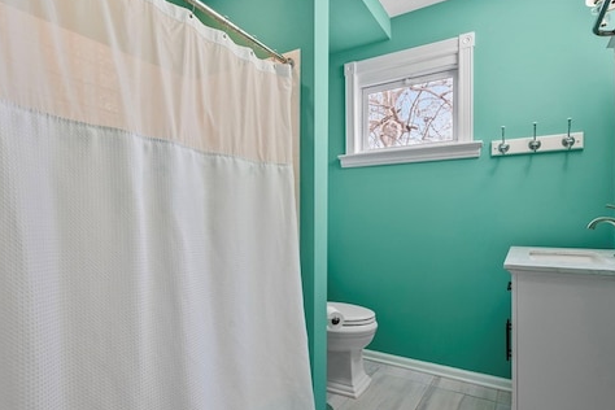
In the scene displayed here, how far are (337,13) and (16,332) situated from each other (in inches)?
84.6

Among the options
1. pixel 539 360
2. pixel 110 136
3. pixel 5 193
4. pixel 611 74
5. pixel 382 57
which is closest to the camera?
pixel 5 193

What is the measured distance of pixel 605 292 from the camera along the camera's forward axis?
96 cm

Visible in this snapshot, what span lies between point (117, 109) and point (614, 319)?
166 cm

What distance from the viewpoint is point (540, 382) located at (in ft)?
3.44

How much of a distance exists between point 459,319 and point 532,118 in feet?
4.27

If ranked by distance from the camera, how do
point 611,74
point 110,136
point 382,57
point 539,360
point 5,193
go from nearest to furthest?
point 5,193 → point 110,136 → point 539,360 → point 611,74 → point 382,57

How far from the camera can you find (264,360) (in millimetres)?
1235

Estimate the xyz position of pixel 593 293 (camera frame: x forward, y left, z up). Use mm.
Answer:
(979, -972, -302)

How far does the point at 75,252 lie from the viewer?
826 millimetres

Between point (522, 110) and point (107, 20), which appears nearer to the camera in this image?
point (107, 20)

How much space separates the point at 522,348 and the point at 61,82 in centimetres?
164

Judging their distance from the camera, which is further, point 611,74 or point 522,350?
point 611,74

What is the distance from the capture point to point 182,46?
1070mm

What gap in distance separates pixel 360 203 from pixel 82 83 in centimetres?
180

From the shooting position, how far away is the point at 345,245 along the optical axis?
239 centimetres

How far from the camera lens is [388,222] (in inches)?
86.9

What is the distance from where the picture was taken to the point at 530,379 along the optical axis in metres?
1.07

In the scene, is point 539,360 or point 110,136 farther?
point 539,360

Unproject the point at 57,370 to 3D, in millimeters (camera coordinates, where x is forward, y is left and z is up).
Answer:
(768, 585, -393)

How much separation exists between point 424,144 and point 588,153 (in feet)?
2.92

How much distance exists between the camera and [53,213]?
2.60 ft

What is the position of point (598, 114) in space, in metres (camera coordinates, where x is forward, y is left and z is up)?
(1.59, -1.58, 0.48)
